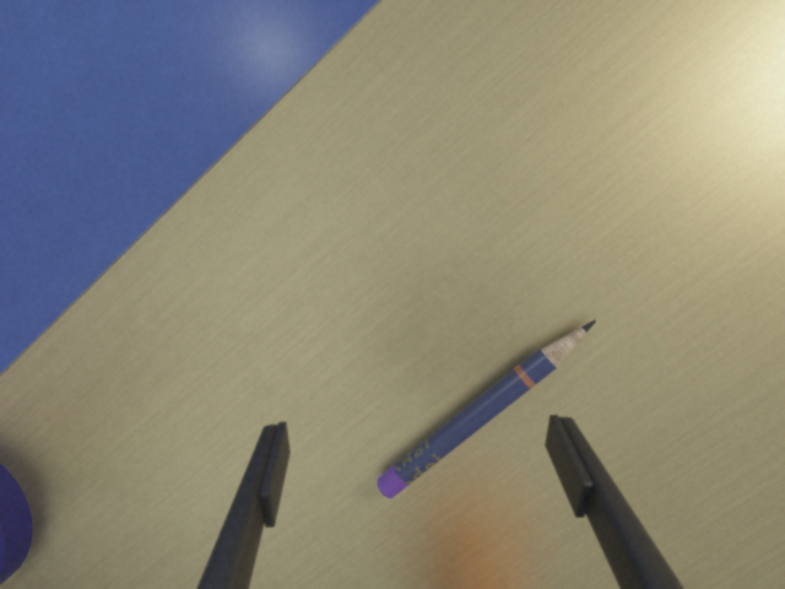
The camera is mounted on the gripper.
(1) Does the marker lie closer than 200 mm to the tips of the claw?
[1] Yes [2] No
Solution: 1
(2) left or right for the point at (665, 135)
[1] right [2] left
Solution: 1
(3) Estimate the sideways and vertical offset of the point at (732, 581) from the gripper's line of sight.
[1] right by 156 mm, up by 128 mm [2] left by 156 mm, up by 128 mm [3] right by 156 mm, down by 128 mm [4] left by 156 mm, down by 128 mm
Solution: 3
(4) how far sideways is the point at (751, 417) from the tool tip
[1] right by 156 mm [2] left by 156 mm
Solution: 1
